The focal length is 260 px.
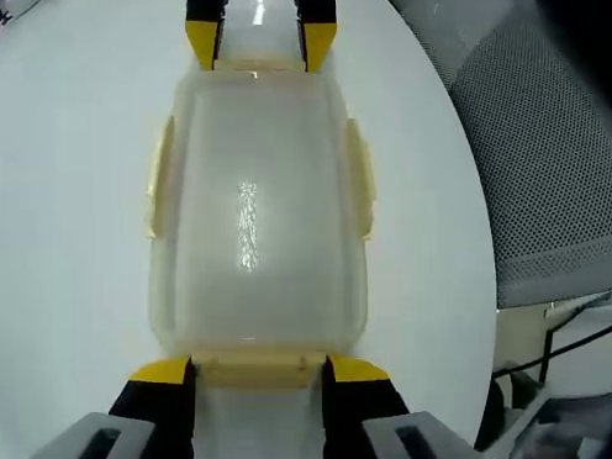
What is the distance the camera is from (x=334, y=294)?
13.7 cm

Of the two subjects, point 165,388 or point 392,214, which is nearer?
point 165,388

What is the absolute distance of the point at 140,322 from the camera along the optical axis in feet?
0.376

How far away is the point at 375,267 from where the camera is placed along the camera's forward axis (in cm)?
14.6

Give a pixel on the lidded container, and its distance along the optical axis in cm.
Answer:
(256,228), 13.8 cm

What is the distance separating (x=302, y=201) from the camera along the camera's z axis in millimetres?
147

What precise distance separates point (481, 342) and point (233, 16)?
351 mm

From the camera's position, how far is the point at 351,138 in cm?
16.3

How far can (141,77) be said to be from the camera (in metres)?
0.152

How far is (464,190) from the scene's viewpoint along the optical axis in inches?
6.87

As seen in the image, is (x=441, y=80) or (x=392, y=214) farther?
(x=441, y=80)

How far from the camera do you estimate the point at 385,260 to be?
148 mm

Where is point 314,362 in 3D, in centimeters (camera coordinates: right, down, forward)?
(0.5, 6.4, 11.5)

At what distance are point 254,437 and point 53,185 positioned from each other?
216mm

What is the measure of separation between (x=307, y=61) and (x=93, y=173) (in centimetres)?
16.8

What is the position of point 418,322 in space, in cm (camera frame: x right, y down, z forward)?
(7.1, 5.6, 14.3)

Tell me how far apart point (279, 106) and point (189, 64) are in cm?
8.6

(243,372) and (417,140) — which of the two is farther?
(417,140)
